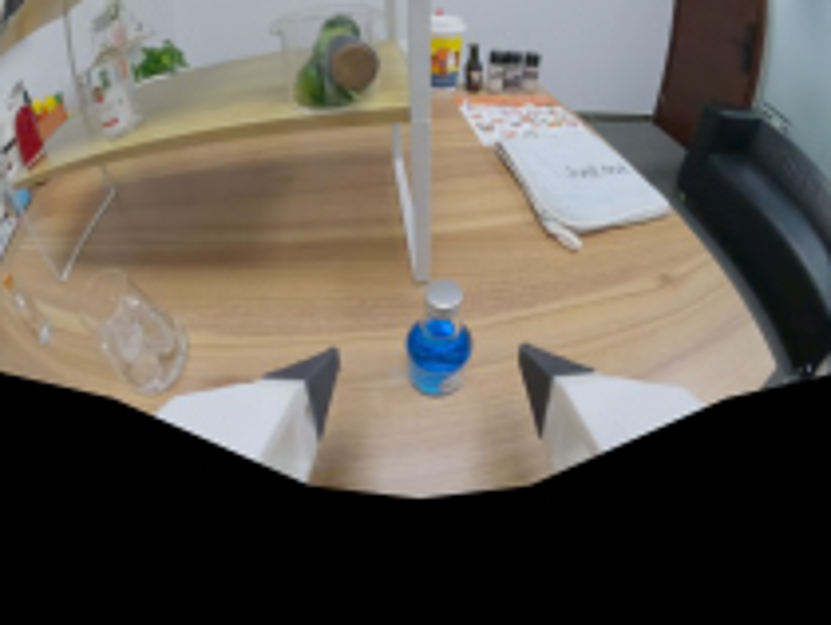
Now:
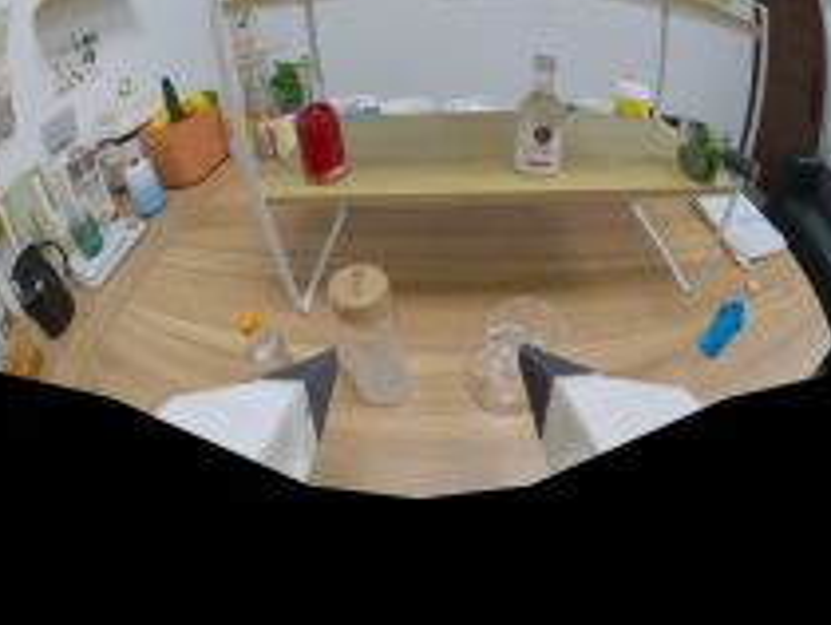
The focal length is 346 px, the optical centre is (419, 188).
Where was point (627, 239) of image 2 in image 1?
[359, 202]
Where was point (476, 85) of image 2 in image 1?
hidden
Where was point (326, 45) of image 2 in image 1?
[202, 24]
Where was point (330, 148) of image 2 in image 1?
[26, 139]
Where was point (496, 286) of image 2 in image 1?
[177, 259]
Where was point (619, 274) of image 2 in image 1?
[318, 249]
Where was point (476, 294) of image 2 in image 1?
[158, 267]
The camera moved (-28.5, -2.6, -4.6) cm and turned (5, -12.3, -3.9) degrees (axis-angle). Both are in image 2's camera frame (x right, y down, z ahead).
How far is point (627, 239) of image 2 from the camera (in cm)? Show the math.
Same point in image 1: (359, 202)
Lens distortion: too large to triangulate
Estimated depth ≈ 42.9 cm
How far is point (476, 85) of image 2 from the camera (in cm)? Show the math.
Same point in image 1: hidden, so can't triangulate
Estimated depth ≈ 202.1 cm
